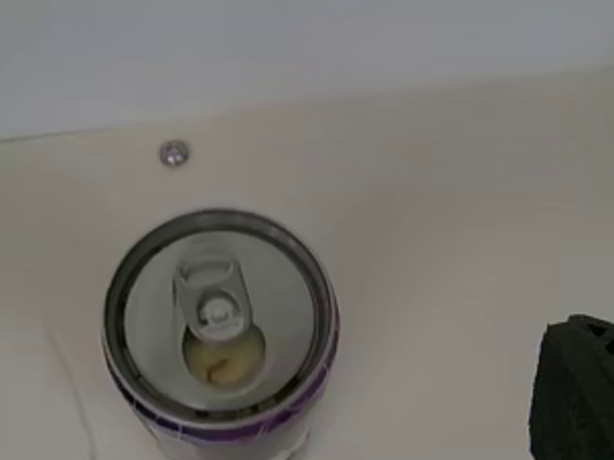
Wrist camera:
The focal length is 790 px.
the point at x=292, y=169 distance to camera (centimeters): 36.8
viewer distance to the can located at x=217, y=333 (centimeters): 18.0
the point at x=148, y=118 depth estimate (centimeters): 37.1
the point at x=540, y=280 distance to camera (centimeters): 35.3
